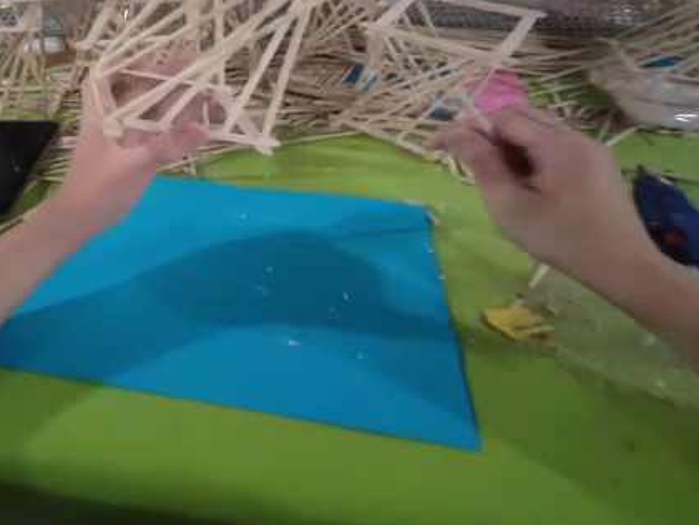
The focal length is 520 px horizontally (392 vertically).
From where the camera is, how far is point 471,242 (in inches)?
17.76

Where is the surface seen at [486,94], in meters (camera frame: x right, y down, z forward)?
(0.149, -0.236, 0.590)

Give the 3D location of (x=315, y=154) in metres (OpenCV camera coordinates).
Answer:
(-0.025, -0.127, 0.485)

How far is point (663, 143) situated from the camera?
0.565 metres

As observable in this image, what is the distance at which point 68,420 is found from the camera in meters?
0.308

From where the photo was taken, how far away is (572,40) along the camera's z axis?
2.242 ft

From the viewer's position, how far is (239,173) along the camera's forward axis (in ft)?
1.497

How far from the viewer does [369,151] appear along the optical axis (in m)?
0.499

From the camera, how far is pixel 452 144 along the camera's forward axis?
0.325 metres

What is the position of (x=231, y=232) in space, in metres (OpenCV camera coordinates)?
(-0.087, -0.027, 0.408)

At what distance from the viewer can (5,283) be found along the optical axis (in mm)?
279

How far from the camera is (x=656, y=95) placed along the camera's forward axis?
607 millimetres

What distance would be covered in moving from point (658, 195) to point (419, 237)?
182 mm
